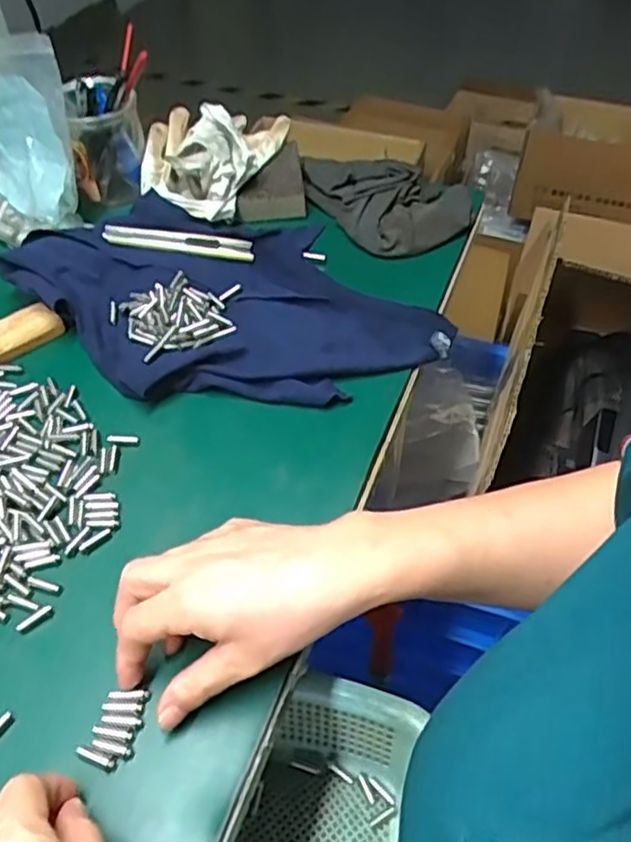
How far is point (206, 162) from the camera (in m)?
0.62
